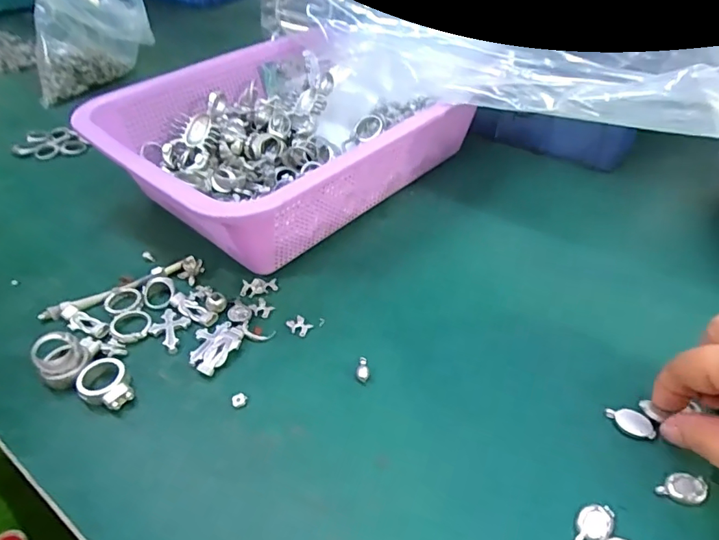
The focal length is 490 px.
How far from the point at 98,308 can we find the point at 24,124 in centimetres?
33.4

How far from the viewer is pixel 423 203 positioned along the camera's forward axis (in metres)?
0.408

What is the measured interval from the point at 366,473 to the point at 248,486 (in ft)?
0.190

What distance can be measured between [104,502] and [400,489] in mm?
141

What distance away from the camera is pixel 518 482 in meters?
0.233

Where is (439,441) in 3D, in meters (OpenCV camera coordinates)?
(0.041, 0.086, 0.247)

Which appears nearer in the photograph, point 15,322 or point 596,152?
point 15,322

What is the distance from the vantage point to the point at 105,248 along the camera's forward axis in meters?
0.378

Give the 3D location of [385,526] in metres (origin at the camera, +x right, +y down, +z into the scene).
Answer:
(0.012, 0.114, 0.218)

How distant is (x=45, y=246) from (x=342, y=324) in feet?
0.812

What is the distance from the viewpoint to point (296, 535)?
0.218 metres

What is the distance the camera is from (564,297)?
32.1 centimetres

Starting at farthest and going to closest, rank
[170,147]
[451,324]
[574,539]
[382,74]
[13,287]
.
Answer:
1. [382,74]
2. [170,147]
3. [13,287]
4. [451,324]
5. [574,539]

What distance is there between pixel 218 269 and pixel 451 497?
0.220 metres

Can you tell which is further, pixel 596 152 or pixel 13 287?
pixel 596 152

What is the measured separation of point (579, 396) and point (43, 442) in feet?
0.944

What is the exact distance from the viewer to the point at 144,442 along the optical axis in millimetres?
255

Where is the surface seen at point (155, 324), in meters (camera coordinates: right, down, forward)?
(-0.130, 0.034, 0.311)

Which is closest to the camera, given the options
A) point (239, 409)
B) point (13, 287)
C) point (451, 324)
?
point (239, 409)

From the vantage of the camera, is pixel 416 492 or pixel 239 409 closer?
pixel 416 492

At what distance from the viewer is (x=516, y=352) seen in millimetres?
291

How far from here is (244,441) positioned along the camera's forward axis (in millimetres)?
257

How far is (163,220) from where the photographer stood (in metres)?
0.403
